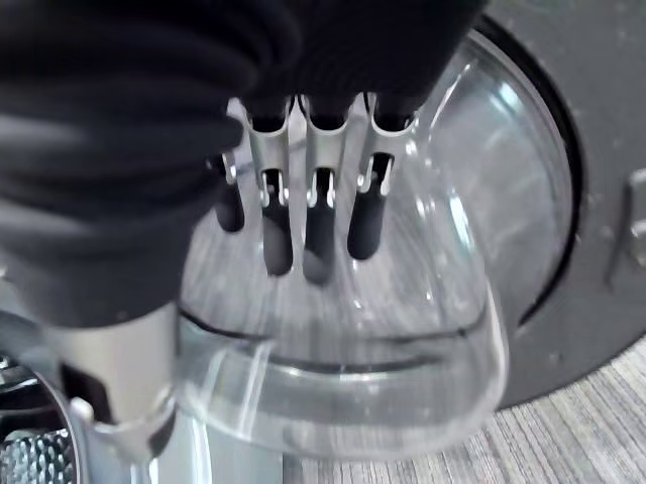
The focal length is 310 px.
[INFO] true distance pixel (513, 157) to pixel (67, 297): 24.7 centimeters
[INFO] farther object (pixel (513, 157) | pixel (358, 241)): Pixel (513, 157)
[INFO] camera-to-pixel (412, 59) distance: 7.1 centimeters
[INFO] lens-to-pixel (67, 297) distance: 6.2 centimeters
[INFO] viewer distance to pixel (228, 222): 16.6 centimeters
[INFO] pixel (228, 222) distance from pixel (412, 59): 11.9 centimeters
